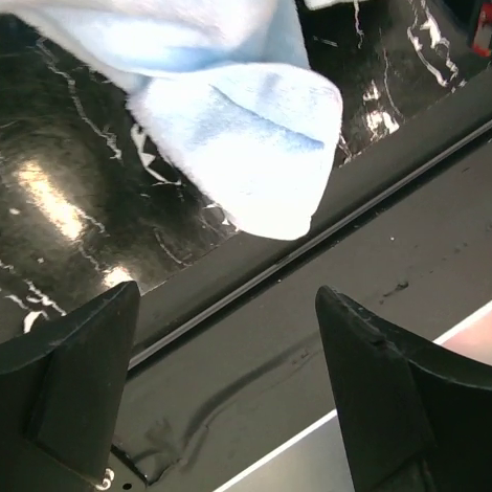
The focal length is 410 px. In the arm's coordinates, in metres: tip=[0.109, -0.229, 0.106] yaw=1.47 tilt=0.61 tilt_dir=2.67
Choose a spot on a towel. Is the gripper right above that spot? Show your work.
Towel: pixel (229, 102)
Where the gripper would land: (187, 228)
Offset right in the picture ≈ 0.019 m
Offset up in the picture ≈ 0.071 m
Picture right, in the arm's axes = (cos(yaw), sin(yaw)) = (cos(1.47), sin(1.47)) = (0.101, 0.995)
Picture up, in the arm's axes = (-sin(yaw), cos(yaw)) = (-0.995, 0.101)
Move = offset right * picture right + offset up * picture up = 0.019 * (0.101, 0.995) + 0.071 * (-0.995, 0.101) = (-0.069, 0.026) m
New position = tip + move = (0.109, -0.229) + (-0.069, 0.026) = (0.040, -0.203) m
Length of the move = sqrt((-0.069)^2 + 0.026^2) = 0.074 m
Lined up (within 0.02 m)? 0.074 >= 0.02, so no
